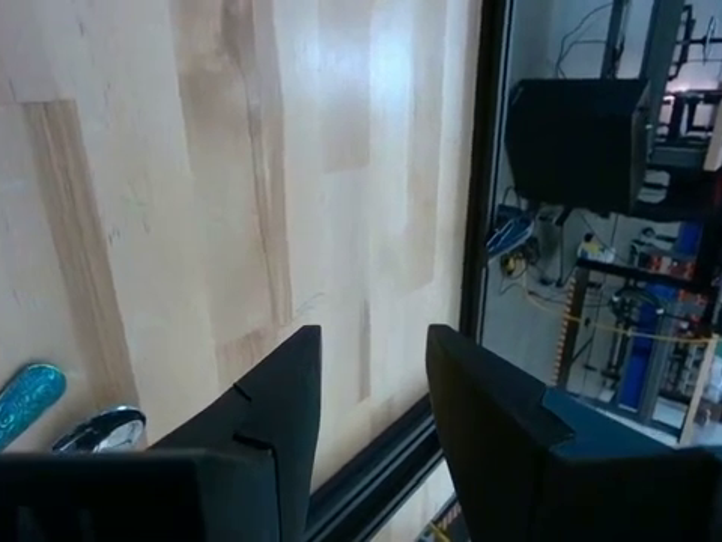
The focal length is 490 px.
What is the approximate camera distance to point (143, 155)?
0.200m

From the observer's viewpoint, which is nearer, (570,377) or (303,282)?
(303,282)

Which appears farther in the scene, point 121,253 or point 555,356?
point 555,356

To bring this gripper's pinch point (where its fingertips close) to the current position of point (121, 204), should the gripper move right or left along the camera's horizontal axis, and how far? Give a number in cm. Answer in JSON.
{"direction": "left", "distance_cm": 10.4}

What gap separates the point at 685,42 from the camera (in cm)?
287.1

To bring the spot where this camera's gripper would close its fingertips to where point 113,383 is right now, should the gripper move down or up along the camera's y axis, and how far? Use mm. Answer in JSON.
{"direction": "down", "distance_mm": 31}

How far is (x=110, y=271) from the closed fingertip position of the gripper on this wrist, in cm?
14.3

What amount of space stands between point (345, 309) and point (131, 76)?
0.637 feet

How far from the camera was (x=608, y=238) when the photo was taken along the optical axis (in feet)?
11.606

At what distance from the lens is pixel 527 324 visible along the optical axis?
10.689 feet

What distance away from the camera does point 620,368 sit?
4250 mm

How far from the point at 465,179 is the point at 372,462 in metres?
0.246

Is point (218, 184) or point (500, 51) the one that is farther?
point (500, 51)

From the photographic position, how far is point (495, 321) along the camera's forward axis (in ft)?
9.299

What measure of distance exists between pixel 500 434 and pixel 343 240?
248mm

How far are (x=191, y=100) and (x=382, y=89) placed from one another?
0.140m

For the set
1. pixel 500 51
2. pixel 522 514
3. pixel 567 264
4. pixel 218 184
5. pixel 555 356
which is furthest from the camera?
pixel 555 356

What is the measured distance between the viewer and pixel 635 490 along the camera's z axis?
1.86 inches

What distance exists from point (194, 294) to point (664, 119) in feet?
9.703

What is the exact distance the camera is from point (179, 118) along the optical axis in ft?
0.685

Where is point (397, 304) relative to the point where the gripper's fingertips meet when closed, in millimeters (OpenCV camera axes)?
(23, 8, 274)

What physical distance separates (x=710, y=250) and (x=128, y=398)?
3.373 meters

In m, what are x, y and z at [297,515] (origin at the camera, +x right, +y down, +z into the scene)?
(-0.010, 0.037, 0.073)

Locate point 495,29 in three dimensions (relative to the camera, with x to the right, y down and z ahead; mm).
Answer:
(105, -188, 386)

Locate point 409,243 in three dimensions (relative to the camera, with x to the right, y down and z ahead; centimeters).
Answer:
(3.7, -2.1, 37.8)

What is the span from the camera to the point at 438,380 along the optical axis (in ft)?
0.323

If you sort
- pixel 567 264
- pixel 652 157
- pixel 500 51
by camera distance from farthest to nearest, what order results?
pixel 567 264
pixel 652 157
pixel 500 51
